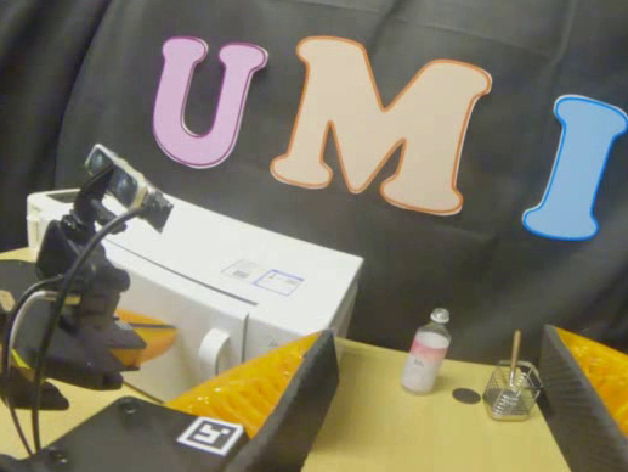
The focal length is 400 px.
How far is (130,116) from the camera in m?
0.82

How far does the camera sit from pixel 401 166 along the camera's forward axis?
2.239ft

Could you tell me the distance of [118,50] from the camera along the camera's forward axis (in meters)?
0.80

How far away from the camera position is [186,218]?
0.66 m

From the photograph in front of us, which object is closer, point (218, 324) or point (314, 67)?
point (218, 324)

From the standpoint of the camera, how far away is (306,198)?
2.473 ft

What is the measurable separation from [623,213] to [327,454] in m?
0.70

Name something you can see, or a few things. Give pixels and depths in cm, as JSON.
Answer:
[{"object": "small pink-labelled bottle", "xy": [425, 348], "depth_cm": 60.9}, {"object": "microwave", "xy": [241, 288], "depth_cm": 45.1}, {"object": "stick", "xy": [515, 348], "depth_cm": 61.2}]

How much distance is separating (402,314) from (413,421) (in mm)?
258

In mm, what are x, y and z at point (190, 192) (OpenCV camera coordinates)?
(-273, -93, 819)

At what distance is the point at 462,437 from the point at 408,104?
663mm

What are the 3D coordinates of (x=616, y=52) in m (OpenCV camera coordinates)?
(0.545, -0.378, 0.485)

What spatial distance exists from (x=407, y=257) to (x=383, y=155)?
8.73 inches

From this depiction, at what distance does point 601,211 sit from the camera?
0.58 meters

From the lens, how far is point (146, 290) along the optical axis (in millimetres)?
438

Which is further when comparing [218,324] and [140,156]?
[140,156]

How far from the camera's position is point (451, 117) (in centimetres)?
63.2

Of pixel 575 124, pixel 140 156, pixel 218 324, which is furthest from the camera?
pixel 140 156
